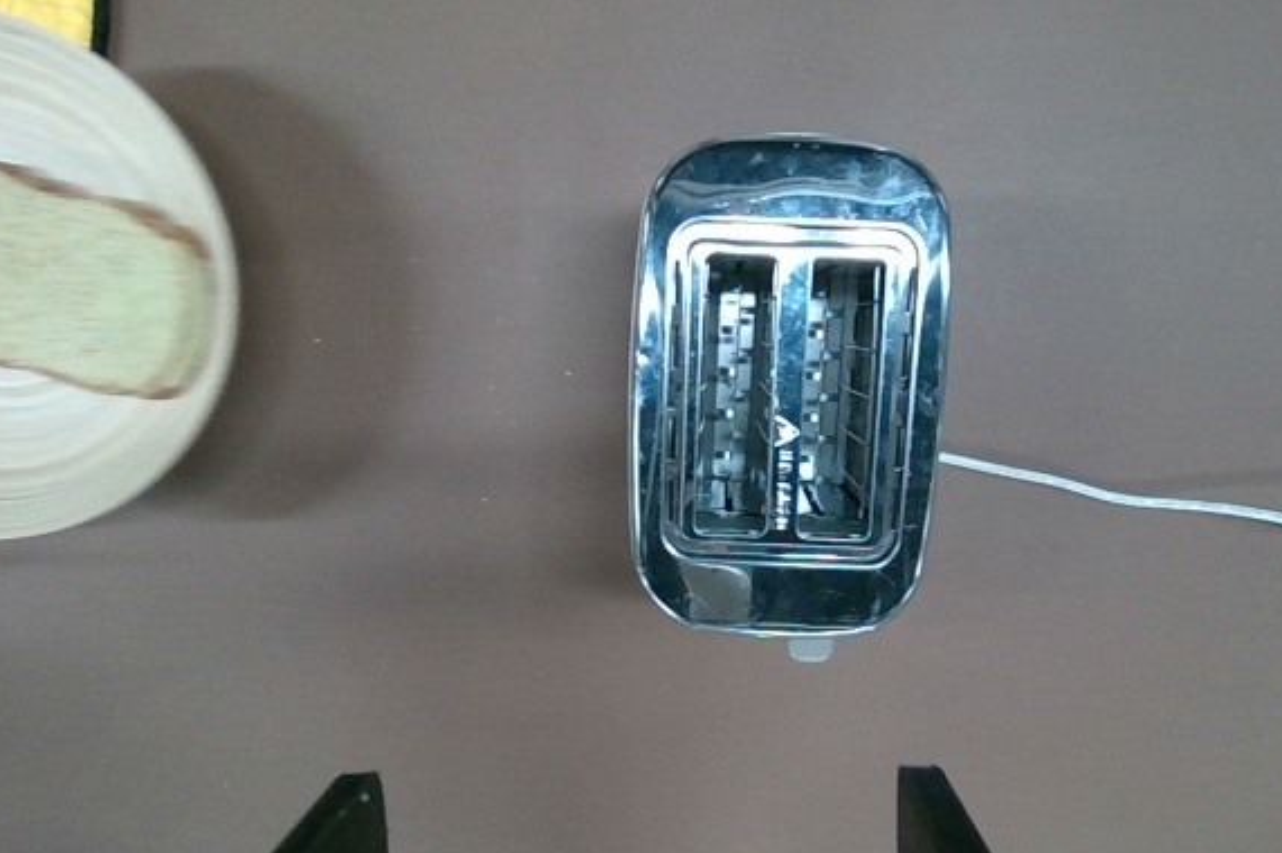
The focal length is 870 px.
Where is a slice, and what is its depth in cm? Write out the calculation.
Pixel: (93, 286)
Opposite edges: (66, 381), (113, 198)
Size in the image = sqrt((113 - 66)^2 + (381 - 198)^2) = 189 px
True size: about 13.2 cm
Distance from the camera = focal length * true size / size in the image = 870 * 13.2 / 189 = 60.8 cm
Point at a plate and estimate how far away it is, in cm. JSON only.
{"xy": [68, 452], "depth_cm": 60.5}
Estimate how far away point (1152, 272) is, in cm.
58.7
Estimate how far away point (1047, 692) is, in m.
0.638
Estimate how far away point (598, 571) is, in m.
0.633
